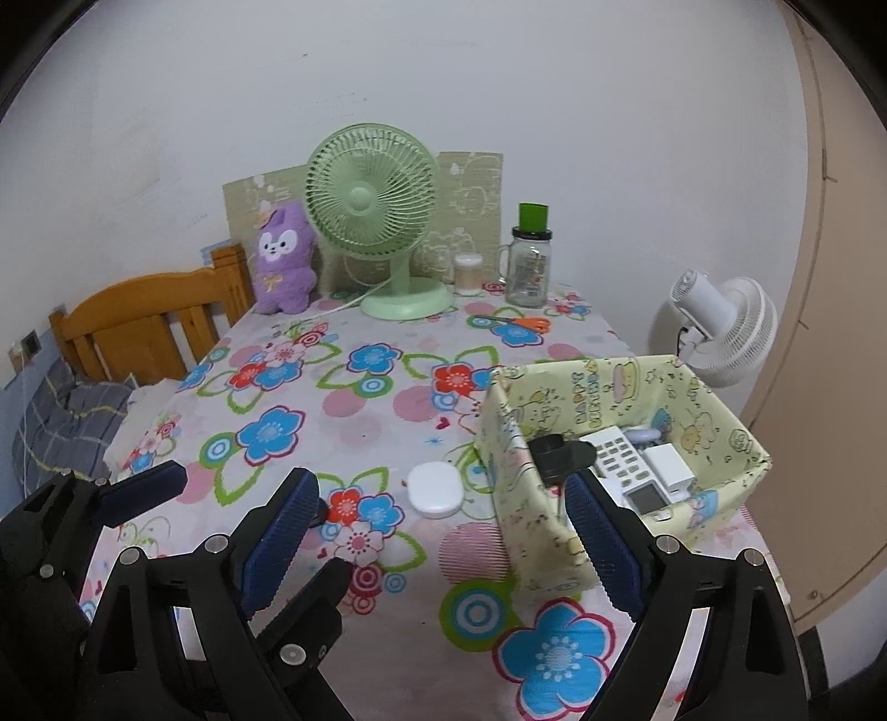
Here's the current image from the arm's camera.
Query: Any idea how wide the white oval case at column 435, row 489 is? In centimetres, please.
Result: 4.6 cm wide.
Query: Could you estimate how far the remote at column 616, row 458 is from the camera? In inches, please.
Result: I'd say 10.5 in.
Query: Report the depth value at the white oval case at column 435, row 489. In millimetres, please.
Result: 268 mm.
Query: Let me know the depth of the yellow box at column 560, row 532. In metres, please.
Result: Looks like 0.145 m.
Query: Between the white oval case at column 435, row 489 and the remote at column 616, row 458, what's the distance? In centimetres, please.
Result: It's about 16.0 cm.
